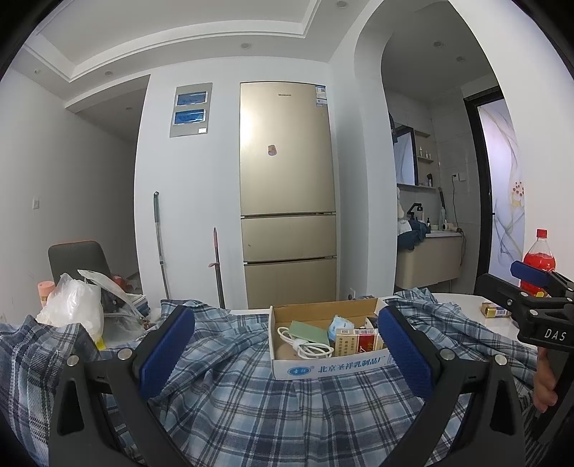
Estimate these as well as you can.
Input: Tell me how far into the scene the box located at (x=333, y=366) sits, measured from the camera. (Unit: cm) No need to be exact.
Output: 27
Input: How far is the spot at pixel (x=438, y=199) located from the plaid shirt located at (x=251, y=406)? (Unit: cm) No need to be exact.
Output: 245
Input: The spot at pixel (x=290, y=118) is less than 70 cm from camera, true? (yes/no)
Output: no
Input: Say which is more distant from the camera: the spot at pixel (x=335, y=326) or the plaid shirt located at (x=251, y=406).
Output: spot at pixel (x=335, y=326)
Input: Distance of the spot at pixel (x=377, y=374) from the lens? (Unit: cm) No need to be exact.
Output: 27
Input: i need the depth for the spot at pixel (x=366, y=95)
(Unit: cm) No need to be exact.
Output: 125
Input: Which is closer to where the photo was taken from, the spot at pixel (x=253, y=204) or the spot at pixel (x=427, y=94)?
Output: spot at pixel (x=253, y=204)
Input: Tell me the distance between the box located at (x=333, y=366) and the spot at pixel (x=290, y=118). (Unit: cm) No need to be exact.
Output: 122
